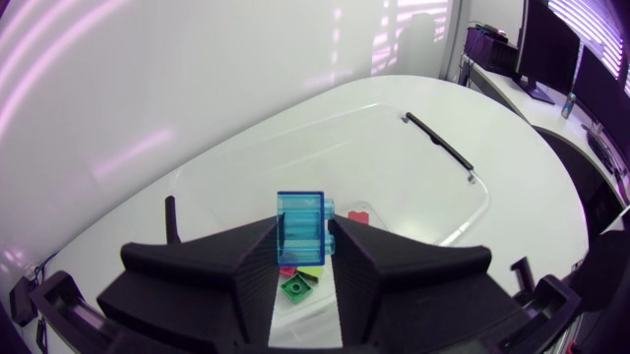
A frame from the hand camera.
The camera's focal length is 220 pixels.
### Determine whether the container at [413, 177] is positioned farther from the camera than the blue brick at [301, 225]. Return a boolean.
True

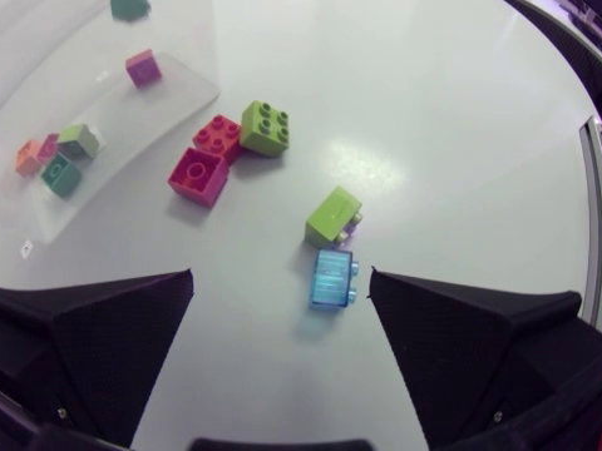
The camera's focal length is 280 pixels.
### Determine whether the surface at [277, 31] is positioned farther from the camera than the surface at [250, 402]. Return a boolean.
True

